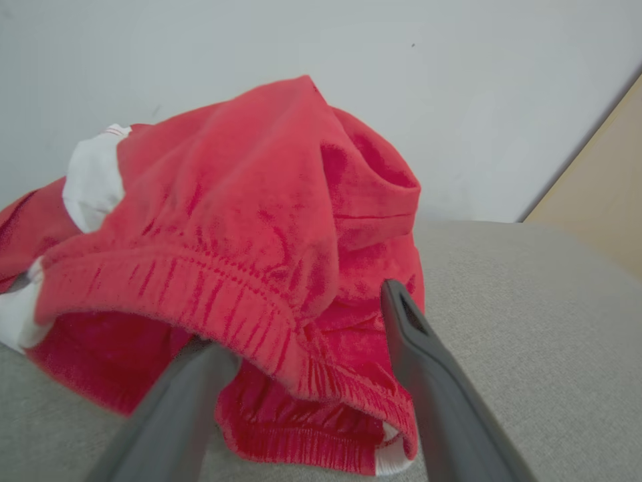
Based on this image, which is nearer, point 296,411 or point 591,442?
point 296,411

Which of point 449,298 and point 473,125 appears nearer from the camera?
point 449,298

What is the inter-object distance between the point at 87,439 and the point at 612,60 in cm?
111.8

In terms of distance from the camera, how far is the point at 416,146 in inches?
26.20

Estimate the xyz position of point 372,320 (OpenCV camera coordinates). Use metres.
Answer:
(0.022, 0.034, 0.138)

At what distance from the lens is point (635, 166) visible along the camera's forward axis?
2.278ft

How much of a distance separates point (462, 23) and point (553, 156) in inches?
21.39

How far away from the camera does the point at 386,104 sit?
1.906 feet

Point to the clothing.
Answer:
(240, 220)

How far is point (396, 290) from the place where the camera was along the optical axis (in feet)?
0.324

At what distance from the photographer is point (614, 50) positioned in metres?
0.734

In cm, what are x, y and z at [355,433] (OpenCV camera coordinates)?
(1.5, 8.5, 13.7)

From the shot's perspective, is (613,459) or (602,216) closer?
(613,459)

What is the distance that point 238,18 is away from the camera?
0.412 m

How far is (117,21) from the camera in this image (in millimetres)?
360

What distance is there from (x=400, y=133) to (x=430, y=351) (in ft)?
2.010

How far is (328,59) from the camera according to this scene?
0.491m

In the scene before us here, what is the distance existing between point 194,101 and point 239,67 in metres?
0.075
